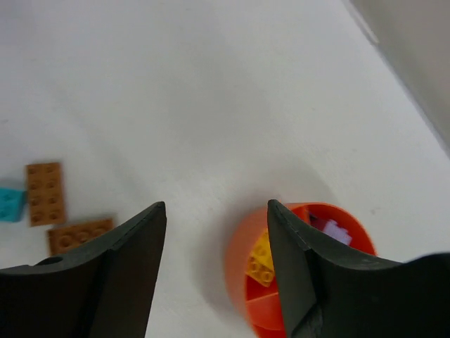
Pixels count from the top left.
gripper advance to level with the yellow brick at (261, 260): 0.021 meters
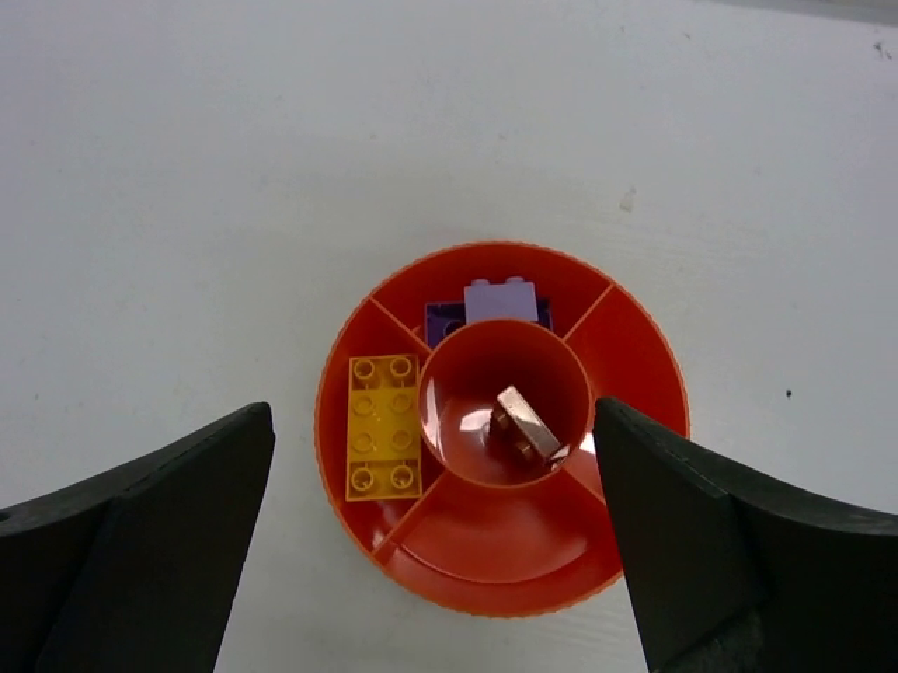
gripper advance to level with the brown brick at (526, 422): 0.030 meters
